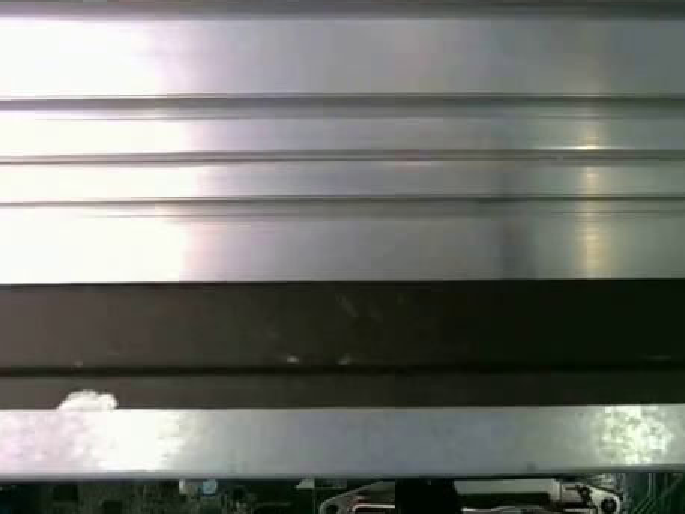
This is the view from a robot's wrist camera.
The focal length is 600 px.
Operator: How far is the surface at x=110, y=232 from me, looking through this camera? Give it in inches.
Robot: Looks like 9.6in.
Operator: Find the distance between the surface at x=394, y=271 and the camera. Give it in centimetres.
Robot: Somewhere near 23.8cm.
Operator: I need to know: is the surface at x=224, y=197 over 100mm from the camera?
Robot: yes
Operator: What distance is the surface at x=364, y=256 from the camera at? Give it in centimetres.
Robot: It's about 24.0cm away.
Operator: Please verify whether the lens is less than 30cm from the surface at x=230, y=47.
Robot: yes
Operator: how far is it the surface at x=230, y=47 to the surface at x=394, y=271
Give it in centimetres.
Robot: approx 10.9cm
